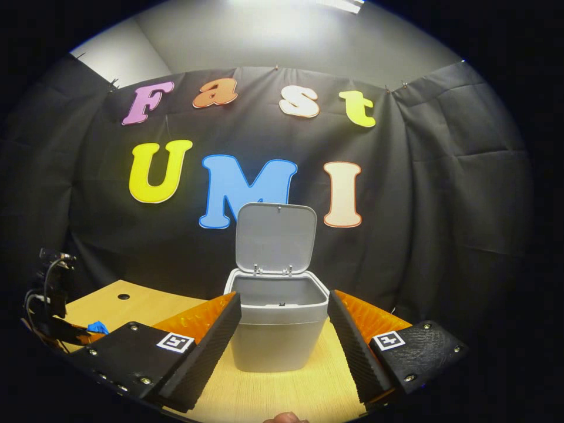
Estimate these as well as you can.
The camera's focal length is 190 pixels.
Q: Does the bin lid located at 275,230 measure less than 80mm from side to side? Return JSON.
A: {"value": false}
Q: For this image, determine the depth of the small grey plastic desktop bin located at 283,291. Give it in millimeters. Return JSON.
A: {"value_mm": 470}
Q: Which is farther out, the square black-and-white marker located at 181,341 or the bin lid located at 275,230? Return JSON.
A: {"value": "bin lid"}
